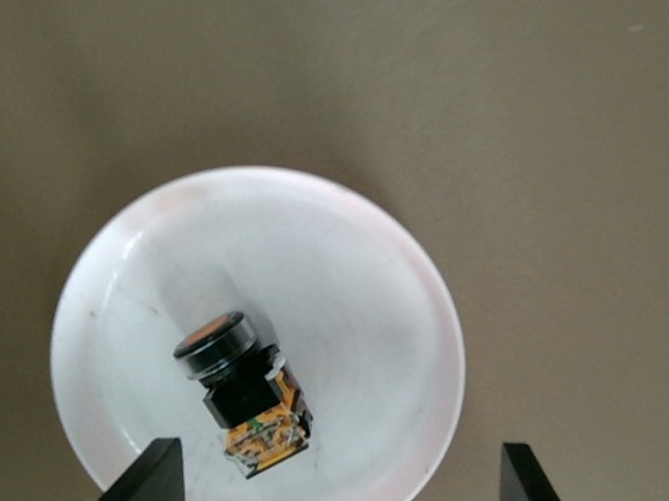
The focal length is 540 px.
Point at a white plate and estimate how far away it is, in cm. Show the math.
Pixel: (284, 248)
Edges: (93, 238), (424, 485)
Span in pixels = √((424 − 93)² + (485 − 238)²) = 413 px
Real span ≈ 18.5 cm
Depth = focal length × real span / span in pixels = 540 × 18.5 / 413 = 24.2 cm
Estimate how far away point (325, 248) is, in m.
0.247
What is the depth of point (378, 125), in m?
0.245
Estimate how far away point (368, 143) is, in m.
0.246
